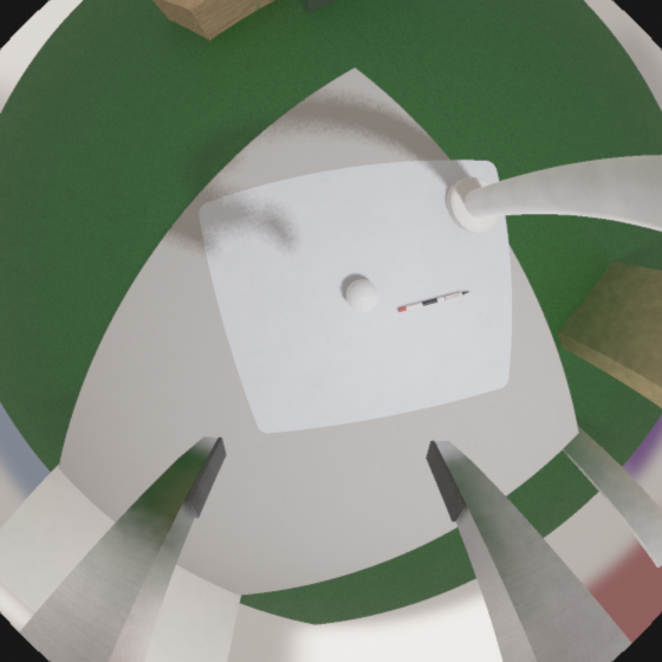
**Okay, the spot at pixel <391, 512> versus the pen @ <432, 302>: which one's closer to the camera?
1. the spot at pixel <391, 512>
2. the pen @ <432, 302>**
2

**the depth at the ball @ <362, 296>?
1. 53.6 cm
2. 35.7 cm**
2

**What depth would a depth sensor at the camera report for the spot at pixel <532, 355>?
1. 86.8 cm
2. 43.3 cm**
2

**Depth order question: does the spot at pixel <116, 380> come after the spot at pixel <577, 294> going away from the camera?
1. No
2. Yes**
1

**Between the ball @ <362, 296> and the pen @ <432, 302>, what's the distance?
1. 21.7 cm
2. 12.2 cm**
2

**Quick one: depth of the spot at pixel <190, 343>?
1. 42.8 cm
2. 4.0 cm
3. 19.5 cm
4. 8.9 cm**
1

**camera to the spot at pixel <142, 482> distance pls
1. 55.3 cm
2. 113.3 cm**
1

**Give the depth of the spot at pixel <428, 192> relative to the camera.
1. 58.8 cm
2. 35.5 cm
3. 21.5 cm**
2

